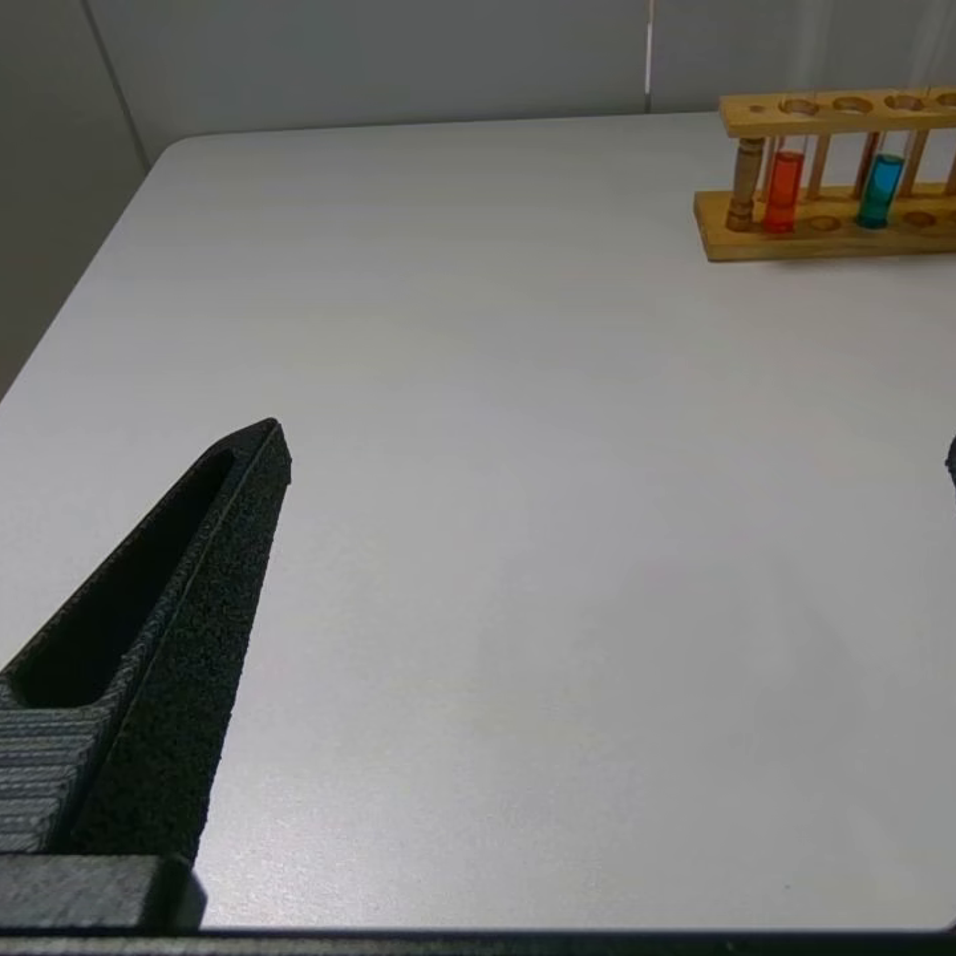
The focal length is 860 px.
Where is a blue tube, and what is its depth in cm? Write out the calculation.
Pixel: (886, 167)
Edge pixels: (869, 227), (890, 155)
Size in the image = √((890 − 869)² + (227 − 155)²) = 75 px
True size ≈ 4.2 cm
Depth = focal length × true size / size in the image = 860 × 4.2 / 75 = 48.2 cm
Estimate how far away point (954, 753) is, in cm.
29.9
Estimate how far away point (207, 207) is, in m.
0.58
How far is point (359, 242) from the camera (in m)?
0.54
